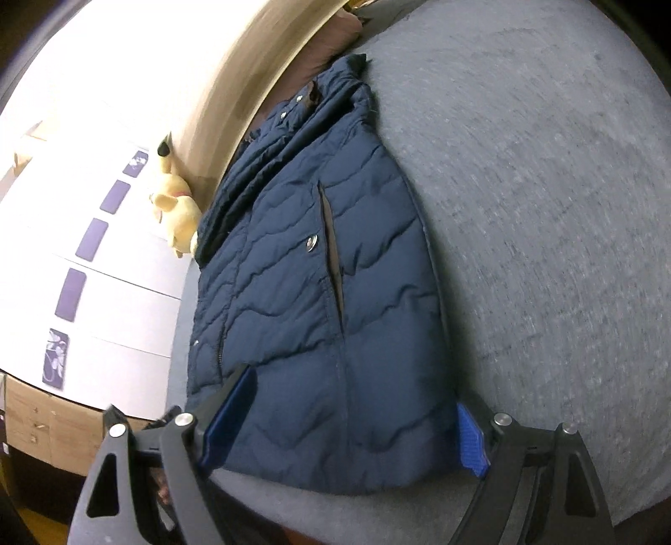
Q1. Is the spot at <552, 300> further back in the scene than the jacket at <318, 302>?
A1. No

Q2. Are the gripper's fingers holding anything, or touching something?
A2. The fingers are open on either side of the garment's lower end, and it isn't clear that they are gripping it.

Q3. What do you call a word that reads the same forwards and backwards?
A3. It is called a palindrome.

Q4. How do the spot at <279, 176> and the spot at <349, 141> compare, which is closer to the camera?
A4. spot at <349, 141>

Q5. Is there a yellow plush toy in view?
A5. Yes, there is.

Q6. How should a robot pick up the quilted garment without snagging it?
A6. Grip a thick fold of the fabric gently, keeping clear of the zip and snaps.

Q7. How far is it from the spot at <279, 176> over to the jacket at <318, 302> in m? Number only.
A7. 0.213

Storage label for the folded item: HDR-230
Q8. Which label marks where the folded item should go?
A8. HDR-230

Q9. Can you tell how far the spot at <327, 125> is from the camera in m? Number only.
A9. 0.262

